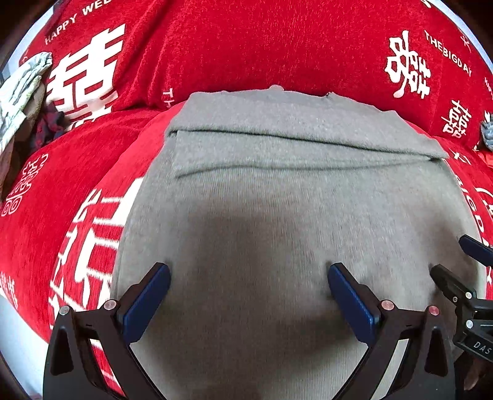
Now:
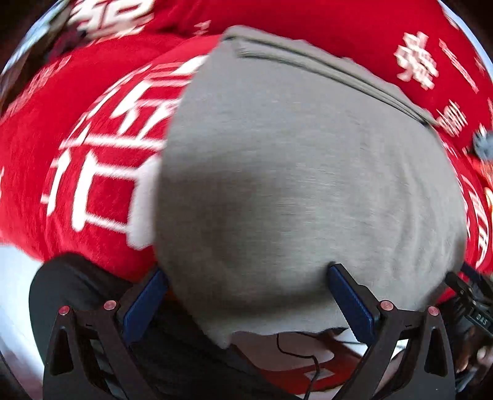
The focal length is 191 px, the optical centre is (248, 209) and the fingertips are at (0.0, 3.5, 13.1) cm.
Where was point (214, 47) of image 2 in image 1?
[160, 147]
